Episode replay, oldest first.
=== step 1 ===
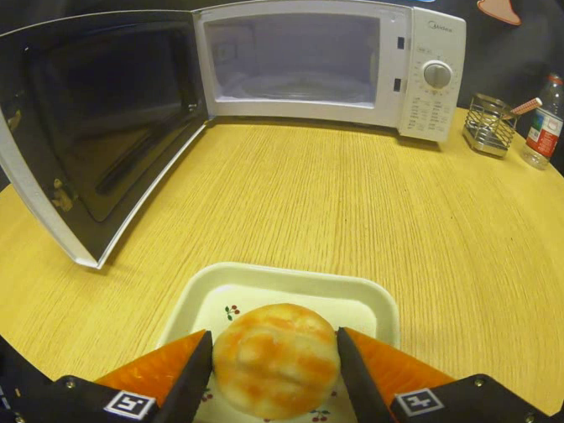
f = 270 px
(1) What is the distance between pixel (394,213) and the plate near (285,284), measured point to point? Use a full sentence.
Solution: Going straight from pixel (394,213) to the plate near (285,284) covers 14.0 centimetres.
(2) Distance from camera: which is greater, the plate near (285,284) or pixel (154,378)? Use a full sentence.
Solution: Out of the plate near (285,284) and pixel (154,378), the one further from the camera is the plate near (285,284).
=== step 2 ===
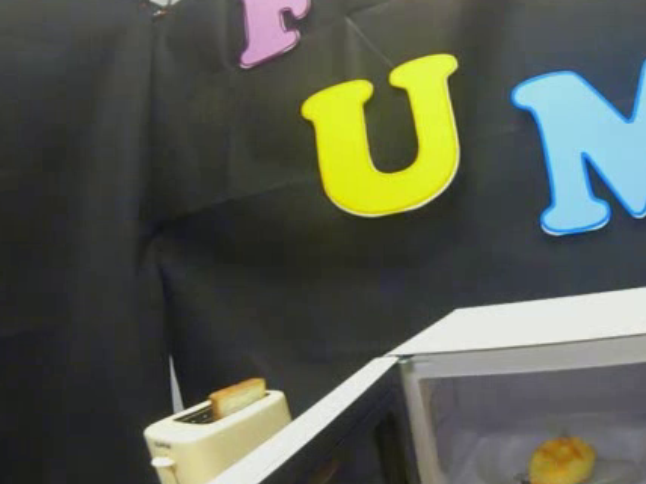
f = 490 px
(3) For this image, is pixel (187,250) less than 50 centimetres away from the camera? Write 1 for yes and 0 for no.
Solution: 0
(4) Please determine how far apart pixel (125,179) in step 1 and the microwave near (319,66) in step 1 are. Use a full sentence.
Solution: Pixel (125,179) in step 1 and the microwave near (319,66) in step 1 are 32.5 centimetres apart.
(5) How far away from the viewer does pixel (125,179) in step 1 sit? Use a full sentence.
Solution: Looking through the camera, pixel (125,179) in step 1 is about 23.2 centimetres away.
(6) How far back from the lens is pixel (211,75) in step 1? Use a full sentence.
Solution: Relative to the camera, pixel (211,75) in step 1 sits at a depth of 38.1 centimetres.
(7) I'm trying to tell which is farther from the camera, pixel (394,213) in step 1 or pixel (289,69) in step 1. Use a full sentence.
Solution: Of the two, pixel (394,213) in step 1 and pixel (289,69) in step 1, the farther is pixel (289,69) in step 1.
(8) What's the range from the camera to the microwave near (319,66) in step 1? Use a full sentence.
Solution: The microwave near (319,66) in step 1 is at a depth of 36.1 centimetres.
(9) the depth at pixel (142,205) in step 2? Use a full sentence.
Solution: In camera coordinates, pixel (142,205) in step 2 has a depth of 110.8 centimetres.
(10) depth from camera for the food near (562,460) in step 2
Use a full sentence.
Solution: The food near (562,460) in step 2 sits 41.7 centimetres from the camera.
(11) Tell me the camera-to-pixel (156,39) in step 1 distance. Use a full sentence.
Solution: The distance from the camera to pixel (156,39) in step 1 is 24.6 centimetres.
